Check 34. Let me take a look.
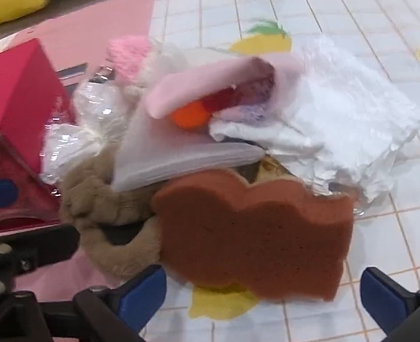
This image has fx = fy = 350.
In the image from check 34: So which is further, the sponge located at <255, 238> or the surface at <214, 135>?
surface at <214, 135>

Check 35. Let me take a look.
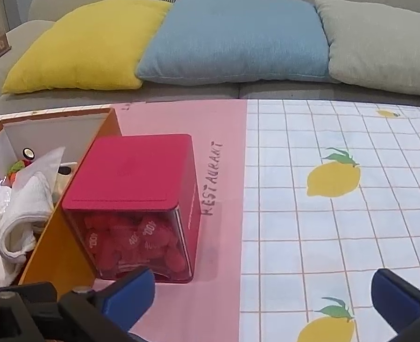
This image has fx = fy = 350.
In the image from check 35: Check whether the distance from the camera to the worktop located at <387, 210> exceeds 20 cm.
Yes

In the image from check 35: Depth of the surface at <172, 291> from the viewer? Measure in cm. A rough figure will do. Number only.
37

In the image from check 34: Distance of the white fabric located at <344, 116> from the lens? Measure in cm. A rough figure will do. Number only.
22

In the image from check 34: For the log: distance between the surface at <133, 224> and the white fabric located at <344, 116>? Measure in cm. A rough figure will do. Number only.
16

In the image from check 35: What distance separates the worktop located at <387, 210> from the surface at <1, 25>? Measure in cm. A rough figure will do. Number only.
333

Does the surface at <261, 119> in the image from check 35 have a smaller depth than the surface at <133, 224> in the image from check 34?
No

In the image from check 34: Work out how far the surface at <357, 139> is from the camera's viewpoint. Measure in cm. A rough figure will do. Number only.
20

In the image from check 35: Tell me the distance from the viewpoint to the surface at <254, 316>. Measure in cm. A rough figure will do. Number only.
33

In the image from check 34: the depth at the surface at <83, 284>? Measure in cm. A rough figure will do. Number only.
26

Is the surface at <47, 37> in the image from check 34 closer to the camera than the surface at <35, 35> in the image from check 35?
Yes

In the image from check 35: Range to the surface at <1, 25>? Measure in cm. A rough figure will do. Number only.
256

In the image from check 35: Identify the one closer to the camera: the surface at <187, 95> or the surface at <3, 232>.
surface at <3, 232>

